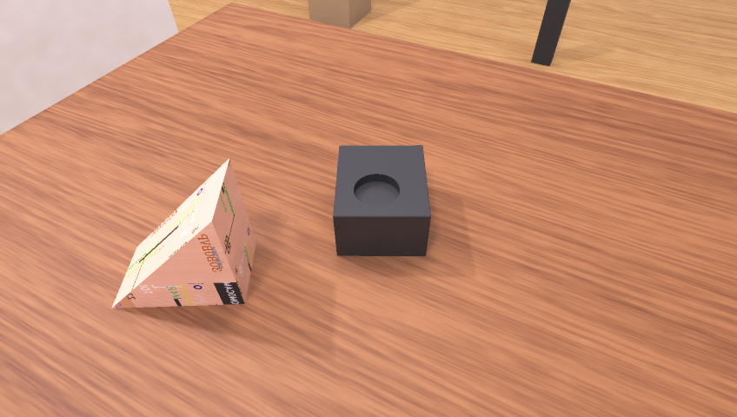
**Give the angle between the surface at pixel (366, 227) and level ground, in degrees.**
90 deg

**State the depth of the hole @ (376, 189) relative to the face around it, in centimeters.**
0.7 centimetres

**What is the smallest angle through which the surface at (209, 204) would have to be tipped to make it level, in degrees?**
43 deg

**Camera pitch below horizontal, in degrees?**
47 deg

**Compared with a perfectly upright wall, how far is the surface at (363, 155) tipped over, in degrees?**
90 deg

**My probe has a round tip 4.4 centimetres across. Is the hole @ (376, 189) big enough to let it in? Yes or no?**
no

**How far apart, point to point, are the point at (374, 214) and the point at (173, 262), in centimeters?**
12.3 centimetres

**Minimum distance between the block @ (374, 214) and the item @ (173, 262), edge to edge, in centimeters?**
5.9 centimetres

